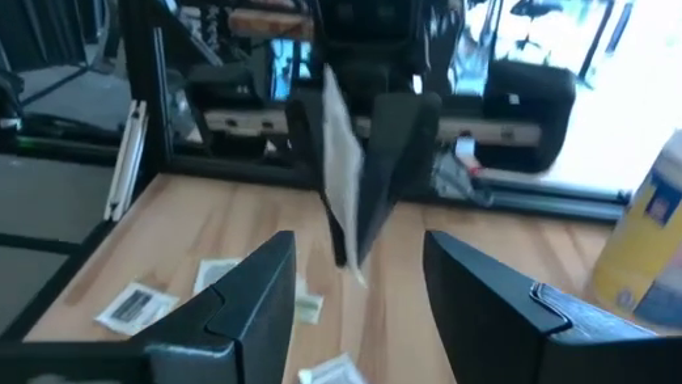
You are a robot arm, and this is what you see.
Question: I'm trying to figure out if the spot at pixel <473, 181> or the spot at pixel <259, 151> is closer to the camera. Which?
Answer: The spot at pixel <259, 151>.

Question: The spot at pixel <453, 357> or the spot at pixel <352, 219>, farther from camera?
Answer: The spot at pixel <352, 219>.

Question: what is distance of the spot at pixel <562, 39> to the camera
Answer: About 152.7 inches.

Question: I need to know which is nearer the camera, the spot at pixel <367, 273> or the spot at pixel <627, 7>.
Answer: The spot at pixel <367, 273>.

